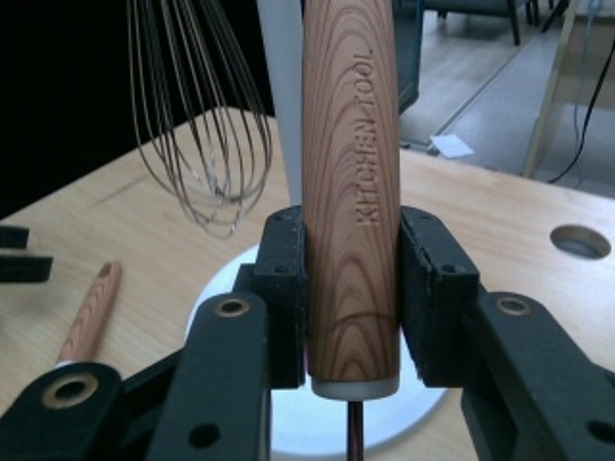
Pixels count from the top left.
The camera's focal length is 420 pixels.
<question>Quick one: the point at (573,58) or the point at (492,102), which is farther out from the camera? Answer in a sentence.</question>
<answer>As for the point at (492,102) and the point at (573,58), the farther away is the point at (492,102).</answer>
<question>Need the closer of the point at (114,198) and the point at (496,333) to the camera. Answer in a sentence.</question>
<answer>Between the point at (114,198) and the point at (496,333), the one more in the foreground is the point at (496,333).</answer>
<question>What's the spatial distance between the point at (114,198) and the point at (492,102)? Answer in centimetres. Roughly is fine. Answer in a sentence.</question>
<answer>A string stretched from the point at (114,198) to the point at (492,102) would measure 210 centimeters.</answer>
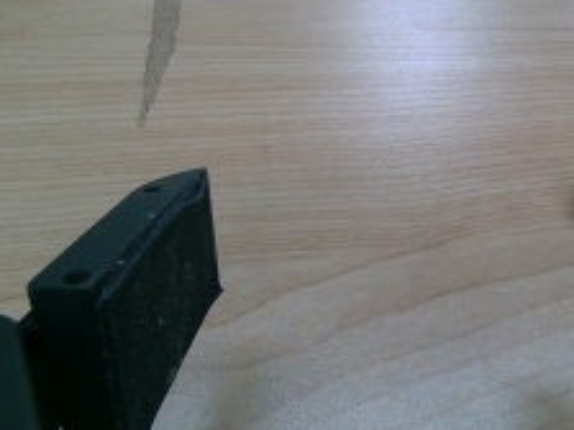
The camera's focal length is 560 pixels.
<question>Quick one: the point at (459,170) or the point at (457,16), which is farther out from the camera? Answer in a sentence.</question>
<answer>As for the point at (457,16) and the point at (459,170), the farther away is the point at (457,16).</answer>
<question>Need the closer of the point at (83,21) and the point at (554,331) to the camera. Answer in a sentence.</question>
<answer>Between the point at (83,21) and the point at (554,331), the one more in the foreground is the point at (554,331).</answer>
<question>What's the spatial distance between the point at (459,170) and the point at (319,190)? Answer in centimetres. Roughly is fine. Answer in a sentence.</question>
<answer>A string stretched from the point at (459,170) to the point at (319,190) would measure 4 centimeters.</answer>
